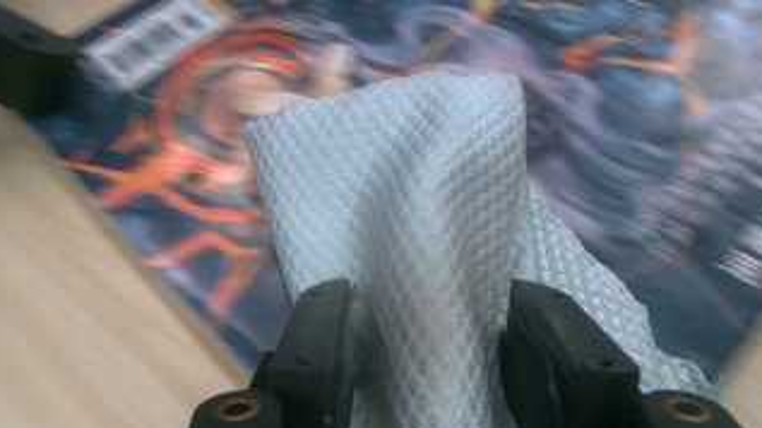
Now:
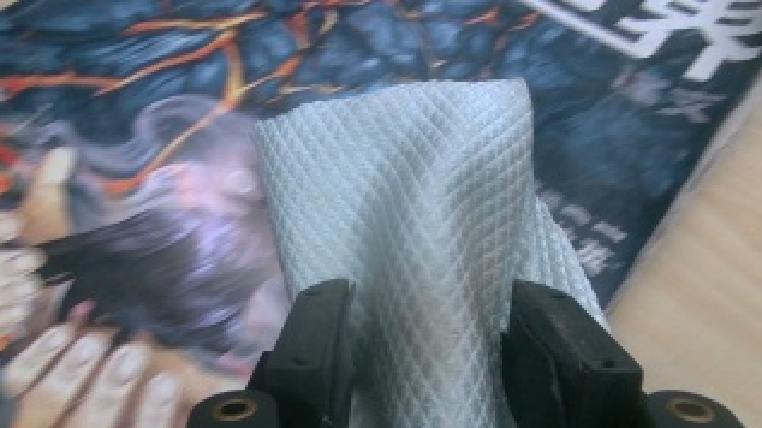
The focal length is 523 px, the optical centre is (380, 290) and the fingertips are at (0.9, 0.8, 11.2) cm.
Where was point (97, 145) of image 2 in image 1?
[366, 43]
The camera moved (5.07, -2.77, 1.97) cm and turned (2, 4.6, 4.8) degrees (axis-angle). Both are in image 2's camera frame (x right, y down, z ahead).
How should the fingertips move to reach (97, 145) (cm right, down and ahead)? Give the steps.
Match in image 1: (366, 43)
Lens distortion: small
Without the rotation = (366, 43) rotated by (-2, -4.6, -4.8) degrees = (305, 67)
Parallax in x = 305 - 97 = 208 px
Pixels from centre = 305 - 380 = -75 px
Depth = (focal length * move right - pixels from centre * move ahead) / parallax = (523 * 5.07 - (-75) * 1.97) / 208 = (2651.61 - (-147.75)) / 208 = 2799.36 / 208 = 13.5 cm
Right of the camera = (x - centre x) * depth / focal length = (97 - 380) * 13.5 / 523 = -7.3 cm
Down from the camera = (y - centre y) * depth / focal length = (145 - 290) * 13.5 / 523 = -3.7 cm
From the fingertips = (right, down, depth) - fingertips = (-7.3, -3.7, 13.5) - (0.9, 0.8, 11.2) = (-8.2, -4.5, 2.3) cm
Would the fingertips close on that exact spot? no
